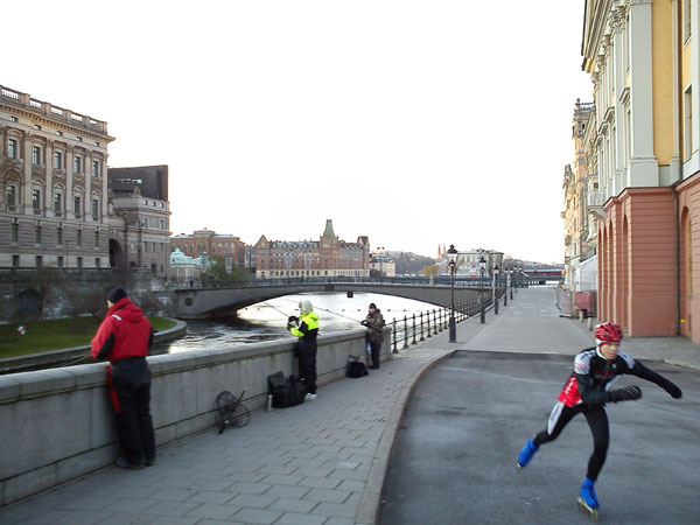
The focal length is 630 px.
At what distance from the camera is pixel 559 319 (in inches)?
1410

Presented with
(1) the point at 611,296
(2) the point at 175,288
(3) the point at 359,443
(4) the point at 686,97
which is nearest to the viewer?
(3) the point at 359,443

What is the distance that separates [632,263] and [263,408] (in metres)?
17.5

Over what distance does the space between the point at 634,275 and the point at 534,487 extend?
18545 mm

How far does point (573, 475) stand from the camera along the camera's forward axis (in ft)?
20.6

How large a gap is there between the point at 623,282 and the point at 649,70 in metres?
8.10

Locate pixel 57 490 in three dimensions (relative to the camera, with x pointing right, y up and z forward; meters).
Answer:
(-2.50, -1.95, 5.40)

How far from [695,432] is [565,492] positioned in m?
3.49

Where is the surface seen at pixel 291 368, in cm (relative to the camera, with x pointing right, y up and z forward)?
(-95, -171, 1023)

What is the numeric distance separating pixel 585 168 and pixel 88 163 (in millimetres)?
54914

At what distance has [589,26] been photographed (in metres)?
33.4

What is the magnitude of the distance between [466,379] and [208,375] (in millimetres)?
6881

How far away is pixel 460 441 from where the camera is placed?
7.75 metres

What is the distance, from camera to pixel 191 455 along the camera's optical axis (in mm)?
6637

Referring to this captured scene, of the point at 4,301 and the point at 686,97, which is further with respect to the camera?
the point at 4,301

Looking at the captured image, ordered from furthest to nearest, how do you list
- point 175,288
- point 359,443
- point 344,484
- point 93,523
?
point 175,288 > point 359,443 > point 344,484 > point 93,523

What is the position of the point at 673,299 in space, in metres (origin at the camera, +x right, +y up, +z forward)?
(11.24, -1.28, 21.95)

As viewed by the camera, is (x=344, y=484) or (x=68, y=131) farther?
(x=68, y=131)

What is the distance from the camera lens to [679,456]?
696 centimetres

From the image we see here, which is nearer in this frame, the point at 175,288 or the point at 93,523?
the point at 93,523

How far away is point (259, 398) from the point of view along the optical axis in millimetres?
9156

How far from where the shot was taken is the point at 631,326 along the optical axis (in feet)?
73.5

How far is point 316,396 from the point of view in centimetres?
1048
